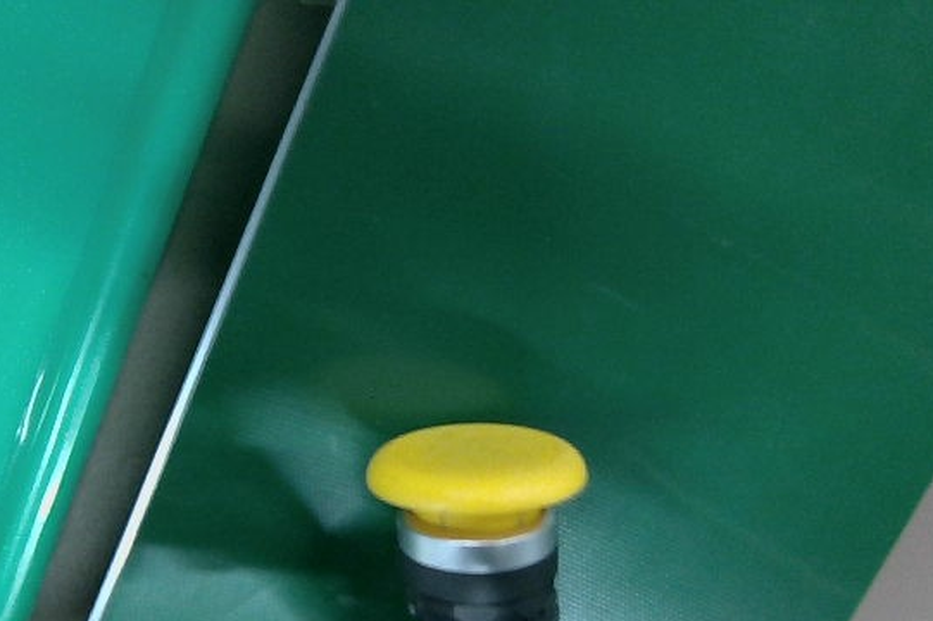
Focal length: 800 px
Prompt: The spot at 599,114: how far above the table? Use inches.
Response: 2.7 inches

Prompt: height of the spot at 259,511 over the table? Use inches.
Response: 2.6 inches

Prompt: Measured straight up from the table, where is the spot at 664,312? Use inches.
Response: 2.7 inches

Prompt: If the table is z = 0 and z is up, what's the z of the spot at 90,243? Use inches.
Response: 0.0 inches

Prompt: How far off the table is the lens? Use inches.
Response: 8.5 inches

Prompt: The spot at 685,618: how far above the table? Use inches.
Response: 2.7 inches

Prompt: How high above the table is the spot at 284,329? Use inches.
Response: 2.6 inches

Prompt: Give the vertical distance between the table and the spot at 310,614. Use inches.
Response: 2.7 inches

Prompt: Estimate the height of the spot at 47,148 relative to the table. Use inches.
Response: 0.0 inches

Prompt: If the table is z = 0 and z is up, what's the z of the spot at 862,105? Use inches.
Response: 2.7 inches

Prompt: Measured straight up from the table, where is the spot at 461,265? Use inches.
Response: 2.6 inches

